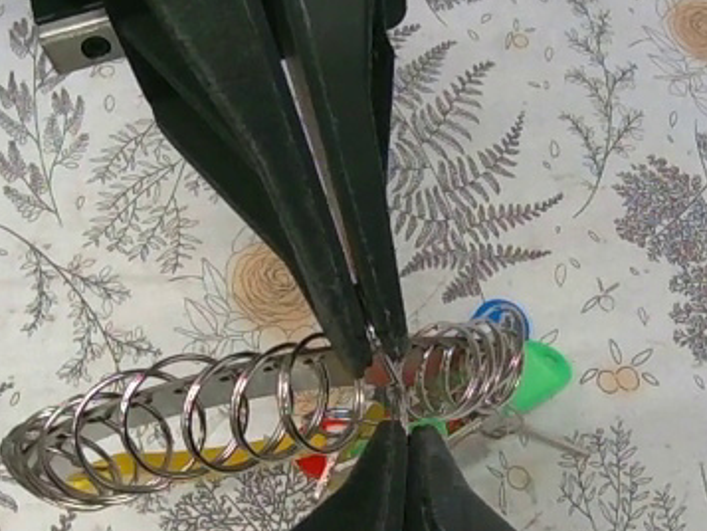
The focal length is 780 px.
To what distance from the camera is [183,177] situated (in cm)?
31.4

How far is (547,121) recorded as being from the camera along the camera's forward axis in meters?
0.34

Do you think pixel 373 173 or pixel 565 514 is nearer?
pixel 373 173

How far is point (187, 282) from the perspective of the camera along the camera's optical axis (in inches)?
11.53

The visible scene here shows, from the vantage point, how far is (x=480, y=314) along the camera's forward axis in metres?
0.29

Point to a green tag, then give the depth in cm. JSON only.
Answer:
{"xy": [547, 373], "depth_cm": 27.1}

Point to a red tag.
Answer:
(307, 464)

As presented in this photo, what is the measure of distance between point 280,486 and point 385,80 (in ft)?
0.48

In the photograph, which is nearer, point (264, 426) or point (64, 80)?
point (264, 426)

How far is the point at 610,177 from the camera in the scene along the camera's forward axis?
32.3 cm

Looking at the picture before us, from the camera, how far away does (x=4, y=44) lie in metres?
0.34

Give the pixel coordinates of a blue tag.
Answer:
(500, 316)

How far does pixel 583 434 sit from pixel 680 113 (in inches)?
6.23

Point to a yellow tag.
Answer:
[149,458]

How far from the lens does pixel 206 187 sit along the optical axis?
312 mm

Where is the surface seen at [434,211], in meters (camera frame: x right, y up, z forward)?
(0.033, 0.021, 0.312)

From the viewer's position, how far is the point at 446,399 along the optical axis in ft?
0.53

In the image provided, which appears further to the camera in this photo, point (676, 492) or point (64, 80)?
point (64, 80)

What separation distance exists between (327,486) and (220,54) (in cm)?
17.6

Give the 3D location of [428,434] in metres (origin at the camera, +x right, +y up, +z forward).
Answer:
(0.013, -0.030, 0.135)

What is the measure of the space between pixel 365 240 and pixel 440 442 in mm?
37
